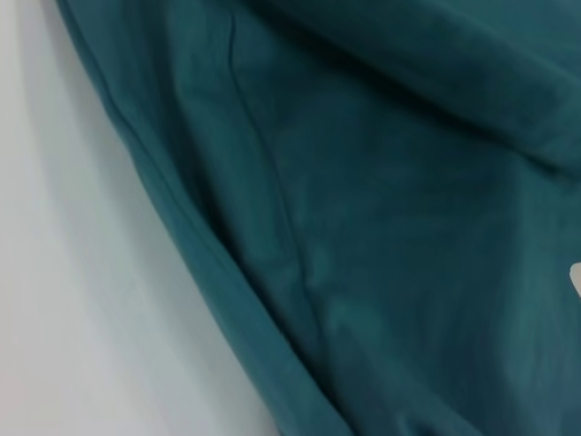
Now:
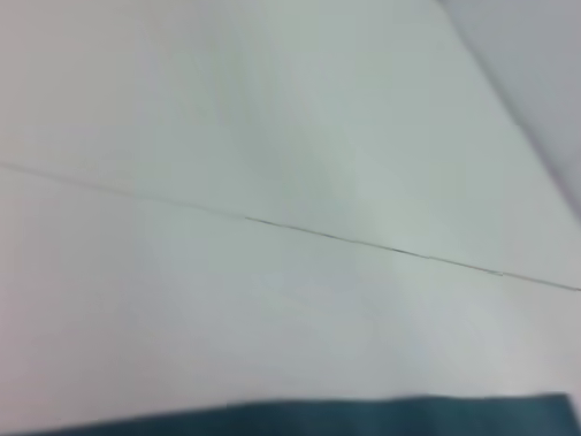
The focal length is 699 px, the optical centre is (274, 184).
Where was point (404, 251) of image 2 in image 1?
out of view
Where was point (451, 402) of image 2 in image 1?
out of view
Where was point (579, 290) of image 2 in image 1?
out of view
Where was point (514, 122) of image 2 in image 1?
out of view
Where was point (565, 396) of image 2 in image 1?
out of view
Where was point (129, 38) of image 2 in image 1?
out of view
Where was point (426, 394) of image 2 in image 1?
out of view
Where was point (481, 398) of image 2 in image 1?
out of view
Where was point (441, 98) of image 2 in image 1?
out of view
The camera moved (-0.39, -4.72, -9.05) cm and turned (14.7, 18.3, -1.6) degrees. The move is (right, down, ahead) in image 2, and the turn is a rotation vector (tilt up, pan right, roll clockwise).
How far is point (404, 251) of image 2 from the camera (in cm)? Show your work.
Same point in image 1: out of view, so can't triangulate
Estimated depth ~ 59.4 cm
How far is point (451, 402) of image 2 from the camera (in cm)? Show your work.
Same point in image 1: out of view, so can't triangulate
Estimated depth ~ 49.6 cm
